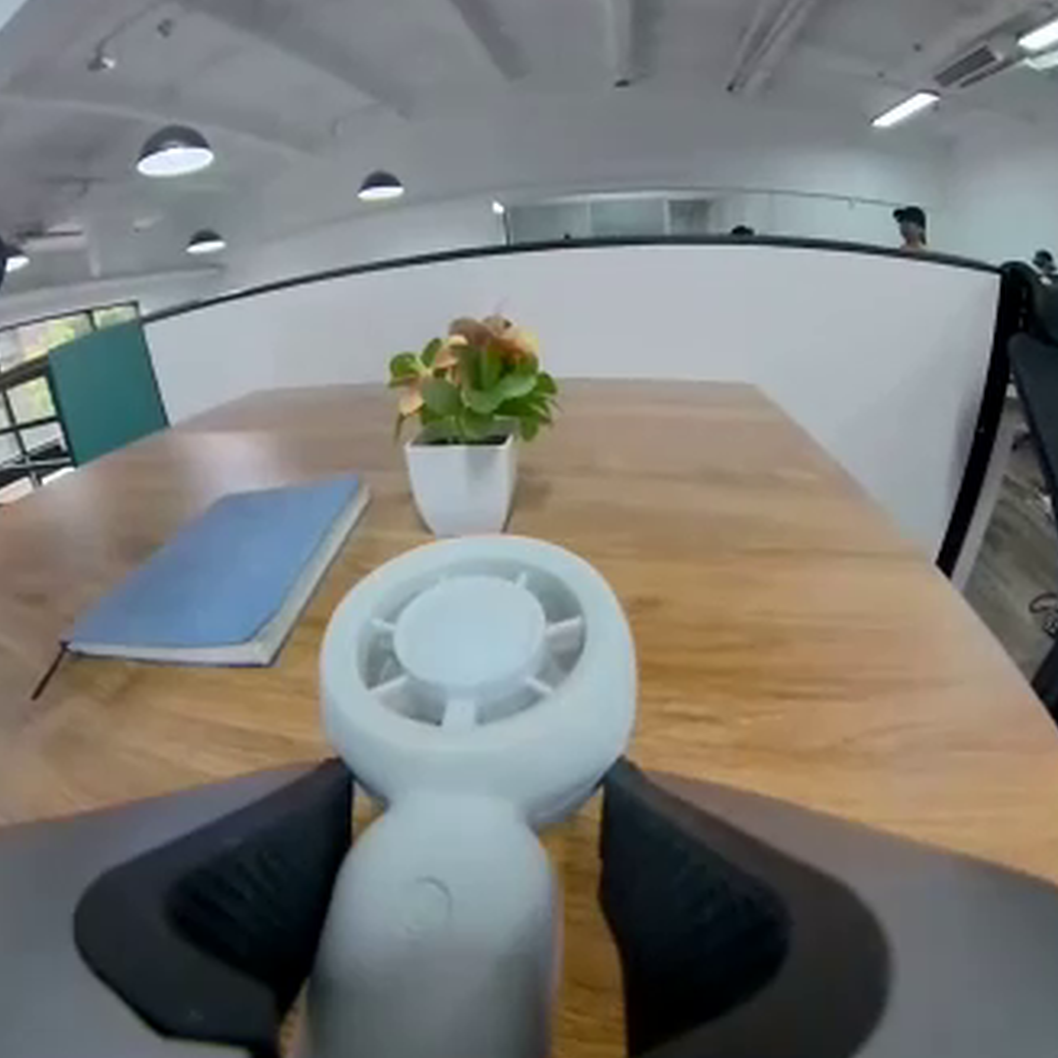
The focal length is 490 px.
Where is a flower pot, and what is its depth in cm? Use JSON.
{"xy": [462, 488], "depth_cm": 31.3}
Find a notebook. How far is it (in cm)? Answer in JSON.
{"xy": [233, 582], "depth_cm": 27.9}
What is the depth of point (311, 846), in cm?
7.5
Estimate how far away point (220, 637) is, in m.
0.232
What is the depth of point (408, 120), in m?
4.835
